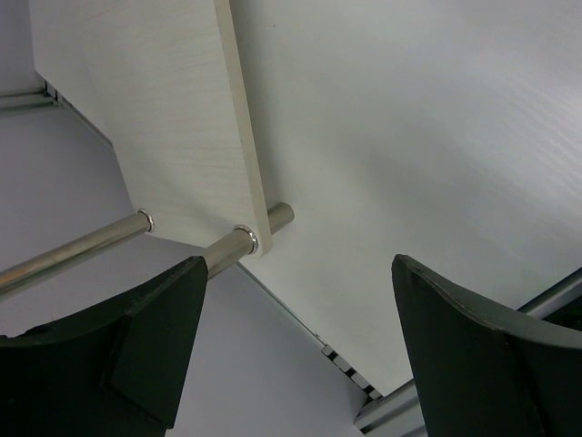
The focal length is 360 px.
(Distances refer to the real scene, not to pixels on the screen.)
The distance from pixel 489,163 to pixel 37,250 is 51.3 cm.
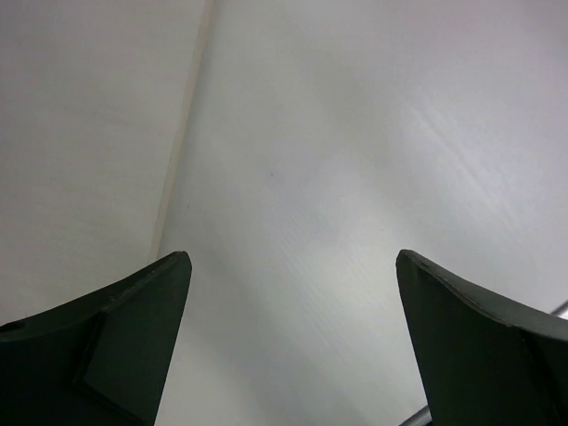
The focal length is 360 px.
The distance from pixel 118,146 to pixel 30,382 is 26.1 cm.
